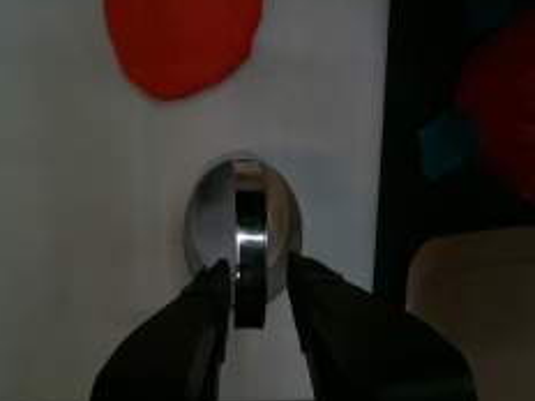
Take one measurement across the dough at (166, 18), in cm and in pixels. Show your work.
Actual span ~ 7.6 cm
Endpoints: (107, 18), (259, 18)
Apparent span = 259 - 107 = 152 px
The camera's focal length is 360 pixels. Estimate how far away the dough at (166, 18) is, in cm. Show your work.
Depth = focal length * actual span / apparent span = 360 * 7.6 / 152 = 18.0 cm
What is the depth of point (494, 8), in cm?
19.2
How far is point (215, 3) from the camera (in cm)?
17.7
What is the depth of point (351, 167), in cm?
19.8
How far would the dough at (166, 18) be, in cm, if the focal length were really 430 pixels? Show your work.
Depth = focal length * actual span / apparent span = 430 * 7.6 / 152 = 21.5 cm
